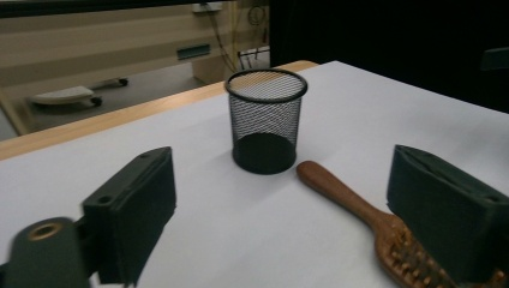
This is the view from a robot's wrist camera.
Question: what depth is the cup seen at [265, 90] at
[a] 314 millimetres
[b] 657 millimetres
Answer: [a] 314 millimetres

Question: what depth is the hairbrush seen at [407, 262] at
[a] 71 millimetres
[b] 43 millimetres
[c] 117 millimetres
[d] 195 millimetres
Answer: [d] 195 millimetres

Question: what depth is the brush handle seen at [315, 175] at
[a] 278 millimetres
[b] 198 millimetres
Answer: [a] 278 millimetres

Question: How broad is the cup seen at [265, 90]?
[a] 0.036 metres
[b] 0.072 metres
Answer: [b] 0.072 metres

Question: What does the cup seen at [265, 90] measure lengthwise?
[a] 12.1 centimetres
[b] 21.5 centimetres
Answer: [a] 12.1 centimetres

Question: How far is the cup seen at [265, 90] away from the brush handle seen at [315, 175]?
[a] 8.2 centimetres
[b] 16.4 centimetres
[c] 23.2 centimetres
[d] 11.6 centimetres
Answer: [d] 11.6 centimetres

